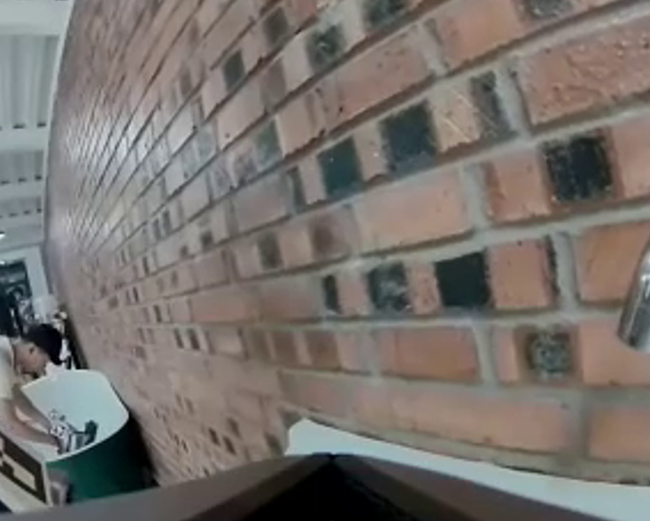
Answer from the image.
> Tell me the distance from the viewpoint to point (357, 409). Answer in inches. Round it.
15 inches
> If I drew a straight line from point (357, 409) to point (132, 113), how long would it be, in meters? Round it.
0.78 meters
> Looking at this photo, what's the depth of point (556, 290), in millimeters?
210 millimeters
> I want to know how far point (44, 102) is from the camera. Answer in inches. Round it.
100 inches
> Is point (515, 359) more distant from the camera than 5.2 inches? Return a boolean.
true
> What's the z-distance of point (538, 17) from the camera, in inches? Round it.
7 inches
